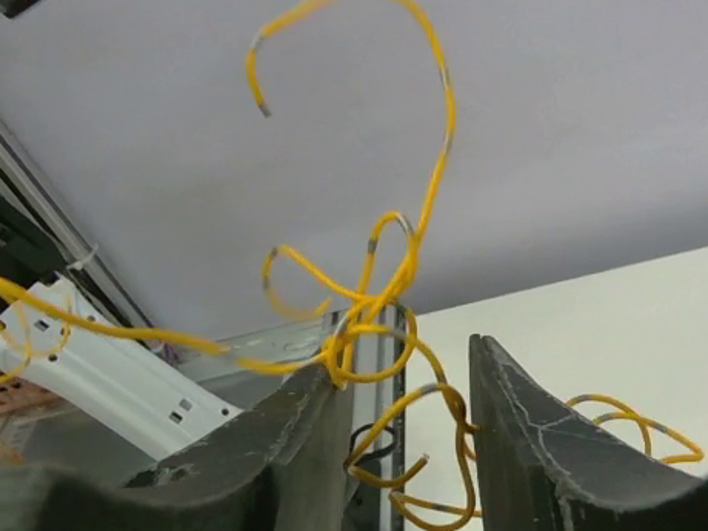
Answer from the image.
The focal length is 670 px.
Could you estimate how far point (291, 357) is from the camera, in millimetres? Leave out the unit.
763
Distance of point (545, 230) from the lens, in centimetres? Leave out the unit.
70.5
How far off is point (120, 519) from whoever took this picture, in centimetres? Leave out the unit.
4.3
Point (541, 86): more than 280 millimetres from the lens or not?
Yes
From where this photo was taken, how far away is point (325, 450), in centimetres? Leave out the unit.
10.3
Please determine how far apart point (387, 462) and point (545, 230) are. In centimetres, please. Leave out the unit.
29.8
